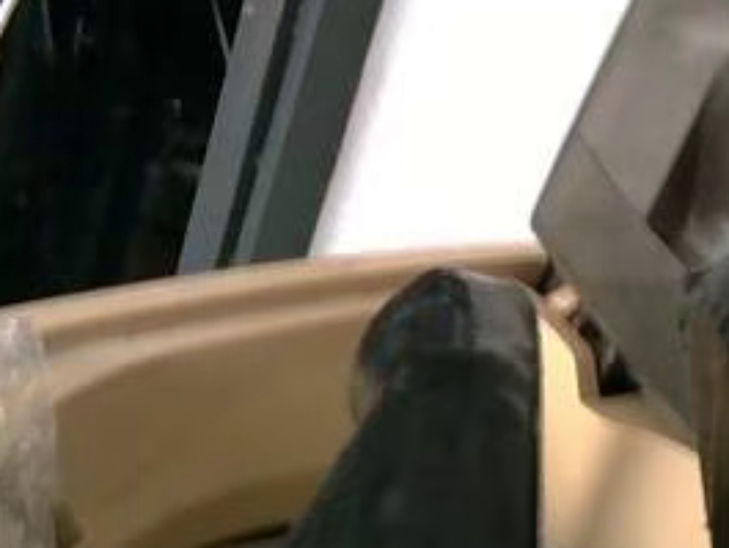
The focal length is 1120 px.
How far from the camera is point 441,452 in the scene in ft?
0.22

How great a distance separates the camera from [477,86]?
0.77 m

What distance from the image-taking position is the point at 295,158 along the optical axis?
907 millimetres

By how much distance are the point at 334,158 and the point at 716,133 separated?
0.52 metres

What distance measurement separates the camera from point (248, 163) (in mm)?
929

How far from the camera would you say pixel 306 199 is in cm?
93.3

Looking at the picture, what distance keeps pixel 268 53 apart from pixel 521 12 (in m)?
0.23

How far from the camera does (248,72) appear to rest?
35.30 inches

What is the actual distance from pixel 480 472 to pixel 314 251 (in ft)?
2.90

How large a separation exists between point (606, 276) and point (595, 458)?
75 millimetres

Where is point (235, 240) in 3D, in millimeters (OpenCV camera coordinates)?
(-103, -28, 957)

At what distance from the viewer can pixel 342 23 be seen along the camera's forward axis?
0.85 m

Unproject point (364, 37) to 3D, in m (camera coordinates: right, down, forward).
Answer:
(0.001, -0.181, 0.867)

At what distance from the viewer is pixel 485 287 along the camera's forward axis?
90 mm

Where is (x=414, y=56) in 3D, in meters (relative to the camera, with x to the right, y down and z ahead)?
(0.037, -0.159, 0.826)

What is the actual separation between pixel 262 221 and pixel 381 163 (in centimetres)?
12.2

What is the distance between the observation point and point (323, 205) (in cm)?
93.1

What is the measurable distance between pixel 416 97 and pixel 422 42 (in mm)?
40
